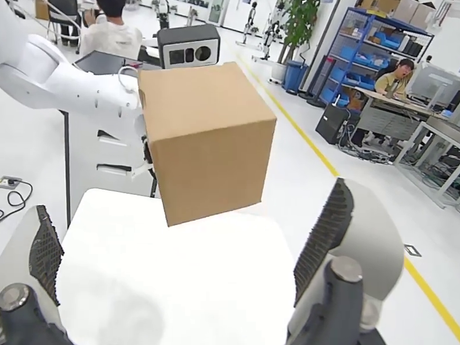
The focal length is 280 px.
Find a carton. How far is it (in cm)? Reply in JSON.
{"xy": [206, 141], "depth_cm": 17.7}
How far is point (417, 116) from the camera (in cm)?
331.4
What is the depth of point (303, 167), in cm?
272.7
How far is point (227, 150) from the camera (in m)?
0.185
